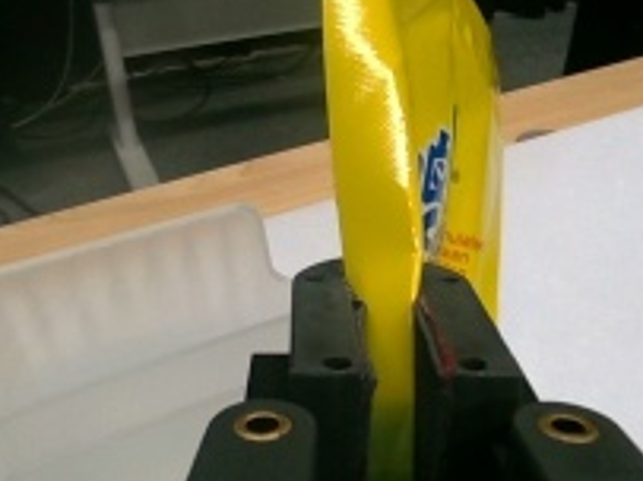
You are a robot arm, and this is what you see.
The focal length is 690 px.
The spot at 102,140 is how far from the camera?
1.746 m, roughly.
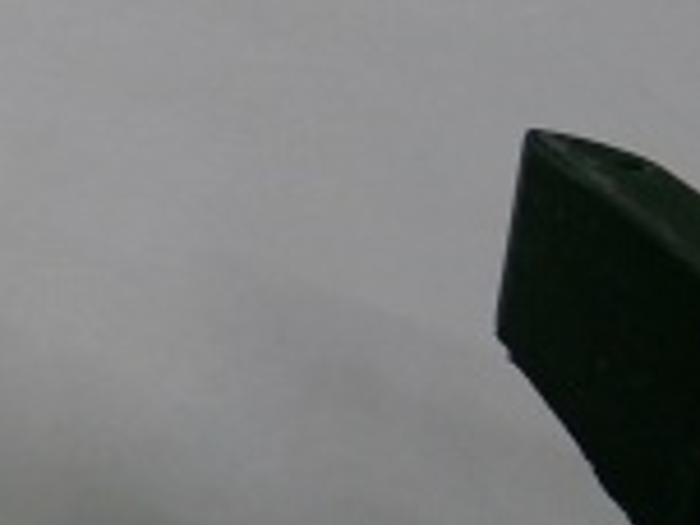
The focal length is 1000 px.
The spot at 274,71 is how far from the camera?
0.190 m, roughly.
